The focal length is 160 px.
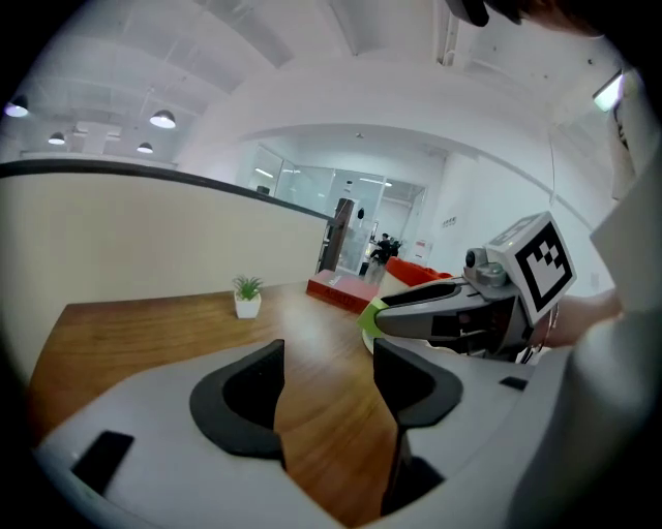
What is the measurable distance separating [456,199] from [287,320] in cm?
233.4

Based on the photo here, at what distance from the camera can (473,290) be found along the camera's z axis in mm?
117

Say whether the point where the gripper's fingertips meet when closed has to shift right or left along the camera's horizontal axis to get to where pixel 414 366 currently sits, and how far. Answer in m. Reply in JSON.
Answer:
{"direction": "right", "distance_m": 0.034}

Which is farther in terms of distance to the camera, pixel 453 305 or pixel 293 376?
pixel 293 376

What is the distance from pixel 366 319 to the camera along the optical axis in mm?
167

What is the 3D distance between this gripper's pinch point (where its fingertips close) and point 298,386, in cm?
16.3

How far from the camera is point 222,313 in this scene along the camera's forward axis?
288 millimetres

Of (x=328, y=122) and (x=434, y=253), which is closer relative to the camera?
(x=328, y=122)

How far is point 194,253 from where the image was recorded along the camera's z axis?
1.161 ft

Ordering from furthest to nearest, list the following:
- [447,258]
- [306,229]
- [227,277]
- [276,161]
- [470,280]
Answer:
1. [276,161]
2. [447,258]
3. [306,229]
4. [227,277]
5. [470,280]

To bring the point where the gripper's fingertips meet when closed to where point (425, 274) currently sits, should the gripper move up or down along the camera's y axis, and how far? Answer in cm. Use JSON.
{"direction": "up", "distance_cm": 3.6}

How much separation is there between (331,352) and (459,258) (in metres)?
1.575

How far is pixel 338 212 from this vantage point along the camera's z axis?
1667 mm

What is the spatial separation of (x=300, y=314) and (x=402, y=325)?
0.292 m

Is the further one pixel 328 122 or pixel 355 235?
pixel 355 235

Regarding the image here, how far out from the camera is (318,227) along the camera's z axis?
3.372ft

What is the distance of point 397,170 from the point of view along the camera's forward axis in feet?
9.511

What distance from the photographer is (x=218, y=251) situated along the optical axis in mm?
430

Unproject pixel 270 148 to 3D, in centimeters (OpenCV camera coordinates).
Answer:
(-137.6, -260.8, 290.4)

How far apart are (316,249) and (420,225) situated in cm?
268.3

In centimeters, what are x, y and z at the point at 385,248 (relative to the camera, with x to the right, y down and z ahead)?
(133.9, -38.4, 376.7)

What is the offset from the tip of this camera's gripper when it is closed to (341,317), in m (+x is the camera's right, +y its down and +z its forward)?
(0.020, 0.094, 0.300)

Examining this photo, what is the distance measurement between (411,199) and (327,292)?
12.839ft

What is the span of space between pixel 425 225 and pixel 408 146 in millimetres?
1797

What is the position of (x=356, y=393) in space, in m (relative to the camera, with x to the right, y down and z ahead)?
(0.039, 0.203, 0.201)

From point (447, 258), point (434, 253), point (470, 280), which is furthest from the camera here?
point (434, 253)

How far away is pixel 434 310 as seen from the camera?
0.376 ft
